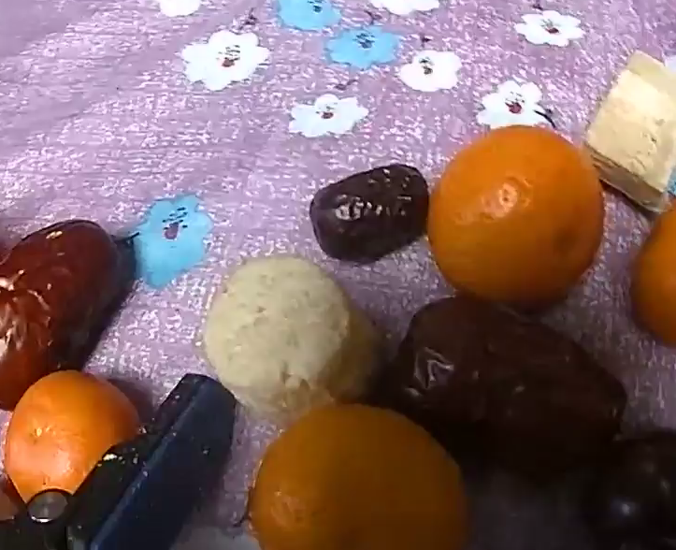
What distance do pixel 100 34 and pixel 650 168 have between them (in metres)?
0.20

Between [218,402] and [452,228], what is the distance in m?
0.06

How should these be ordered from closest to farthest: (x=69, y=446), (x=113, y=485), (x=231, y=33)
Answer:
(x=113, y=485)
(x=69, y=446)
(x=231, y=33)

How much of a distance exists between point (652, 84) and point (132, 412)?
128 millimetres

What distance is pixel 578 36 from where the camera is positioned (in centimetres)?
15.1

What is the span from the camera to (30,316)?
0.386 ft

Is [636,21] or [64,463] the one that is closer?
[64,463]

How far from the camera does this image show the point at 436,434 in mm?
96

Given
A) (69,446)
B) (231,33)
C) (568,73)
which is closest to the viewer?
(69,446)

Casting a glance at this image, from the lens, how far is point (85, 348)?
13.6 cm

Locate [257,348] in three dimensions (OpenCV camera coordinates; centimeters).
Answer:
(-1.4, 1.2, 9.6)

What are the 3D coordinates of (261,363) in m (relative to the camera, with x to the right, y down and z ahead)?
(-0.013, 0.015, 0.095)

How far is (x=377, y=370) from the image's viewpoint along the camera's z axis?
10.4 cm

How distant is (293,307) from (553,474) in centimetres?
5.5

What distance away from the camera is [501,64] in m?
0.15

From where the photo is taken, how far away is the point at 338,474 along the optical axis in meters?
0.08

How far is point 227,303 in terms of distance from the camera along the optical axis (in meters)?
0.10

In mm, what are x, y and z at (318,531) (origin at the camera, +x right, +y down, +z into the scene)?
(-5, 38, 80)

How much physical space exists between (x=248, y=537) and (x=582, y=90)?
0.14 m

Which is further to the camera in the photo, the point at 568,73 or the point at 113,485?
the point at 568,73

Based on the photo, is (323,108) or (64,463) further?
(323,108)

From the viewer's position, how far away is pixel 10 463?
0.10m
